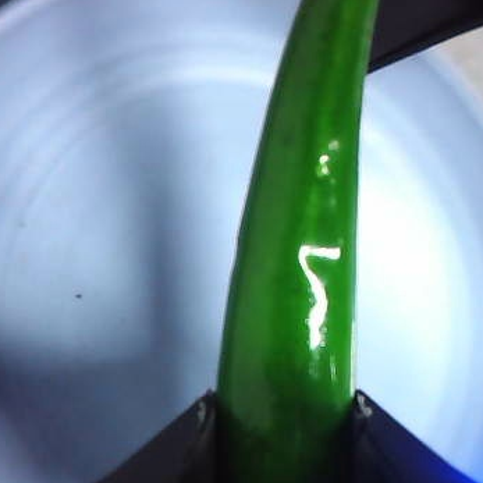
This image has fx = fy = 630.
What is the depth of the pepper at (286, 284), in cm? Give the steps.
Real size ≈ 2.4 cm
Edges: (231, 282), (354, 288)
Size in the image = sqrt((354 - 231)^2 + (288 - 282)^2) = 123 px
Distance = focal length * real size / size in the image = 630 * 2.4 / 123 = 12.3 cm
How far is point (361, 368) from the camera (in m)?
0.265
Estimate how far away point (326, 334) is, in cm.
11.8
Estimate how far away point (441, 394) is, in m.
0.283
